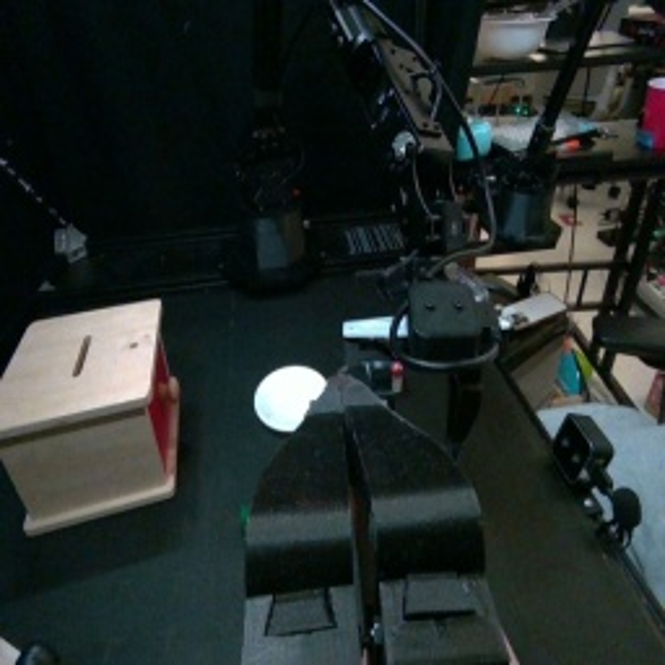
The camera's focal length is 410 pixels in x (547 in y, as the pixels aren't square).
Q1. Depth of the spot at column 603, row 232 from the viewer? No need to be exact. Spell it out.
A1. Two hundred seventy-nine centimetres.

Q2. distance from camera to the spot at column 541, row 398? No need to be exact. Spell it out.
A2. One hundred twelve centimetres.

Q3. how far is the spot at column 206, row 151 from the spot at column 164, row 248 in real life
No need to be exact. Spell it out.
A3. Nineteen centimetres.

